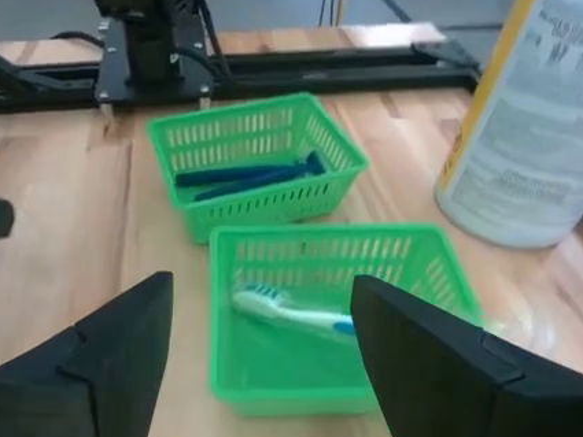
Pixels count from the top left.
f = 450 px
fingertip plane to the slim blue-and-white toothbrush located at (258, 299):
15.9 cm
wrist cam up-down from the gripper's centerline to the slim blue-and-white toothbrush located at (258, 299):
down by 10.0 cm
